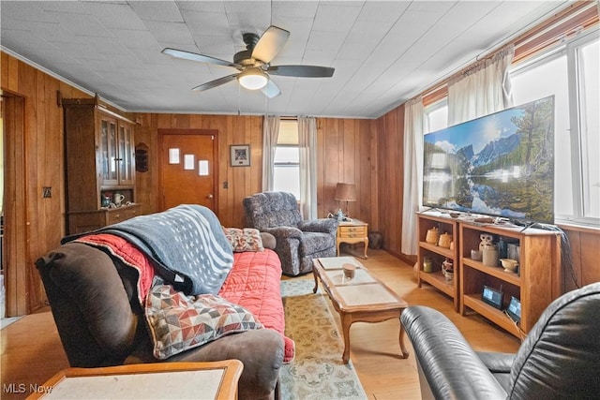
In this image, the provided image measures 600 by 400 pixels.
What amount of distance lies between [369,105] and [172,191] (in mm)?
3498

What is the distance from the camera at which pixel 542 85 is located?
85.6 inches

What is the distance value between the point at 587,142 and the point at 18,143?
4621 millimetres

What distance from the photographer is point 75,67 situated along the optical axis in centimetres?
281

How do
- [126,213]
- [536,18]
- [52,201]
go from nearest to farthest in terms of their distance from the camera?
[536,18] < [52,201] < [126,213]

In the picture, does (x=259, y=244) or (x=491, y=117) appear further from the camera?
(x=259, y=244)

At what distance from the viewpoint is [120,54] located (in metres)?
2.54

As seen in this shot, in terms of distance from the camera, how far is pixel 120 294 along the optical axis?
3.67 ft

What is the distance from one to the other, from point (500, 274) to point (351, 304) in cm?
122

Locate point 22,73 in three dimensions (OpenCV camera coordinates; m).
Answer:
(-2.57, -1.17, 2.55)

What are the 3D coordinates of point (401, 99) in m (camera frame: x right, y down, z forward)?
(1.47, -1.45, 3.98)

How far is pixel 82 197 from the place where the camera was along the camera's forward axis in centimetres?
312

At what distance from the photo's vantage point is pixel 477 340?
6.79 ft

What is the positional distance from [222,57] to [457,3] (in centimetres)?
196

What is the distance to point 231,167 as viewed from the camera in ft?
15.5

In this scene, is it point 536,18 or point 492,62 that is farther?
point 492,62

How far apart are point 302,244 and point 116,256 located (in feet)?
8.34

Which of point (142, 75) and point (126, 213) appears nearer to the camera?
point (142, 75)

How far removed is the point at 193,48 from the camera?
8.02ft

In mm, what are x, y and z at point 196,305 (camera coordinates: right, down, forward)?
(-475, 486, 1265)

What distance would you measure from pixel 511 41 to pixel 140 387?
3.26m

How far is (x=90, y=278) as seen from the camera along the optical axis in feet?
3.39

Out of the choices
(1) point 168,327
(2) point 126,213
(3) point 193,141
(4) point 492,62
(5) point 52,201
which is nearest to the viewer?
(1) point 168,327
